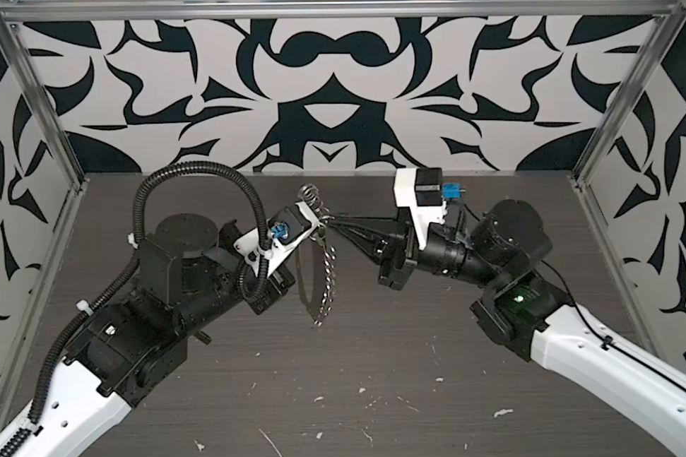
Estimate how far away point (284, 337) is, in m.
0.972
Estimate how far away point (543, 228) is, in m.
0.540
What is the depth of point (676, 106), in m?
0.955
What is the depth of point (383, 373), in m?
0.930
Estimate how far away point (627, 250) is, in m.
1.158
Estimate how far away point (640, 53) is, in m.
1.031
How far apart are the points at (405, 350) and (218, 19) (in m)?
0.692
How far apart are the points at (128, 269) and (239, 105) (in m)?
0.695
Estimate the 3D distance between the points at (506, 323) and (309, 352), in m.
0.458
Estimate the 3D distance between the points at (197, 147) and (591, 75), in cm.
84.2
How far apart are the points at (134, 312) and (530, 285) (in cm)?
42.0
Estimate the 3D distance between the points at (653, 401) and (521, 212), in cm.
20.4
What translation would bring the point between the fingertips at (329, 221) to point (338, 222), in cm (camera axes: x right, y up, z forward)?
0.9, -0.1, -0.9
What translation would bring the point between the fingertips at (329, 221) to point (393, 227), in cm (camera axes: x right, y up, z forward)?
6.9, -0.7, -3.3
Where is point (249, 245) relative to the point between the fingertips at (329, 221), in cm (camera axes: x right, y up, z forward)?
-8.8, -2.7, -4.2
